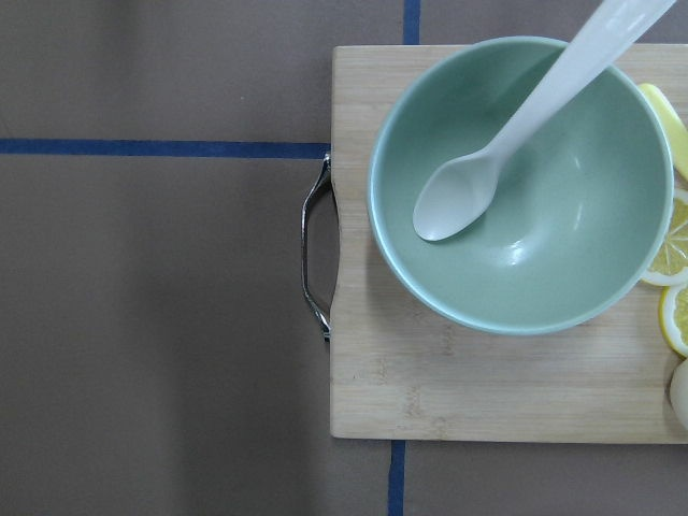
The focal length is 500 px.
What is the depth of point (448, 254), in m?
0.28
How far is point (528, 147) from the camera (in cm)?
26.9
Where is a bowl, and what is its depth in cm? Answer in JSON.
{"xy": [572, 228], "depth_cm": 26.4}
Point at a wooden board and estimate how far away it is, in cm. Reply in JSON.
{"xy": [416, 375], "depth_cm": 30.5}
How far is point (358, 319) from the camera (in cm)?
30.5
